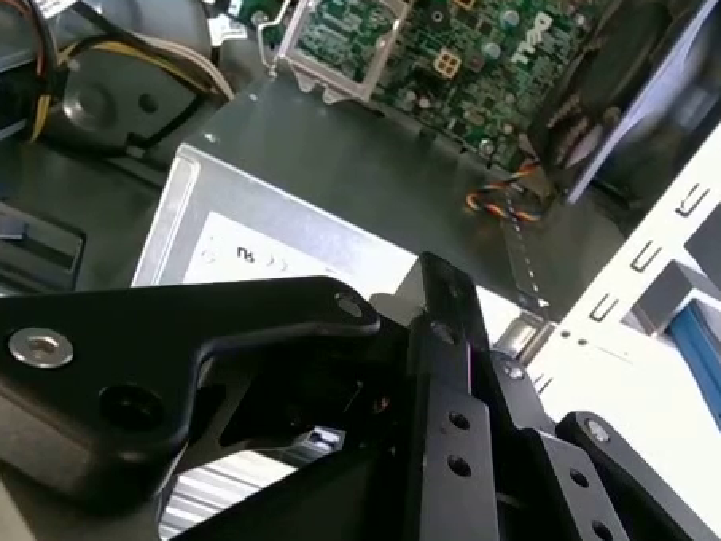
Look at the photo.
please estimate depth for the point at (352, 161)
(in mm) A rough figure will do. Close to 266 mm.
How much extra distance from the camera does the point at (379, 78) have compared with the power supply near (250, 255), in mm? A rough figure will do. 104 mm farther.
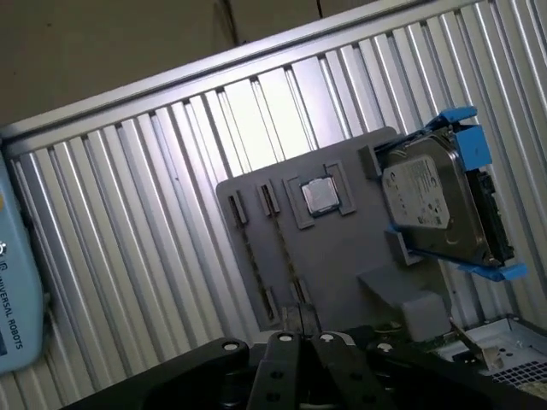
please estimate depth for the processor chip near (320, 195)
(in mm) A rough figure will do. Close to 351 mm.
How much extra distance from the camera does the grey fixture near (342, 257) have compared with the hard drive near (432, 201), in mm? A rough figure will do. 99 mm farther.
